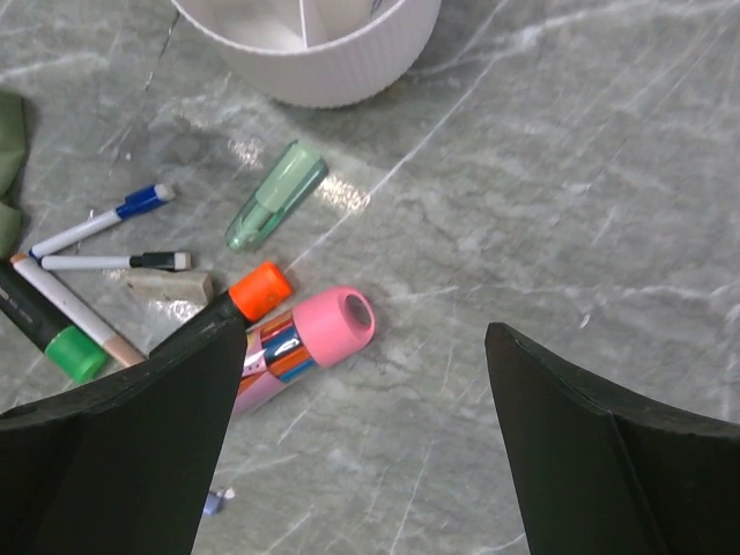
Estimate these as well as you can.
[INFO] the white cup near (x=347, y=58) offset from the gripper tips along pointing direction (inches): 5
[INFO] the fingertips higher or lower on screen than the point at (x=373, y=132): lower
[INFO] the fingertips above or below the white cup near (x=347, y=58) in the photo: below
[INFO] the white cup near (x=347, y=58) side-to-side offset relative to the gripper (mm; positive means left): 11
